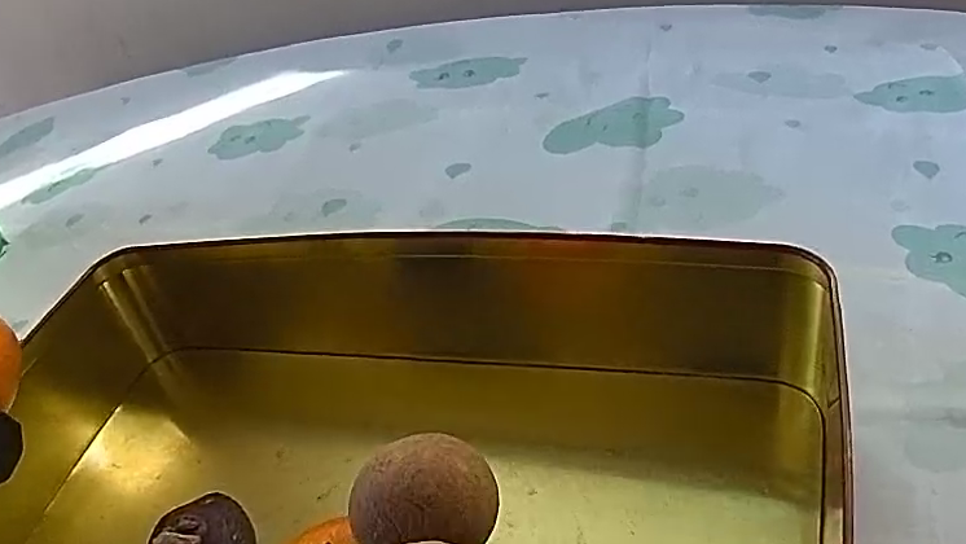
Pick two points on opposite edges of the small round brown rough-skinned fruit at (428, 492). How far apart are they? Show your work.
Physical span ≈ 2.4 cm
Edge pixels: (351, 494), (497, 492)
Span in the image = √((497 - 351)² + (494 - 492)²) = 146 px
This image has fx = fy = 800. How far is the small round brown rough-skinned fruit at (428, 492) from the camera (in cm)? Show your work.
Distance = focal length × physical span / span in the image = 800 × 2.4 / 146 = 13.2 cm
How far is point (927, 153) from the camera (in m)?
0.27
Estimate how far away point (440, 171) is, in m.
0.35
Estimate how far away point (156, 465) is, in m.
0.25
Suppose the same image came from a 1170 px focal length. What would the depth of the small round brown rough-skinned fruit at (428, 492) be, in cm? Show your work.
Distance = focal length × physical span / span in the image = 1170 × 2.4 / 146 = 19.2 cm
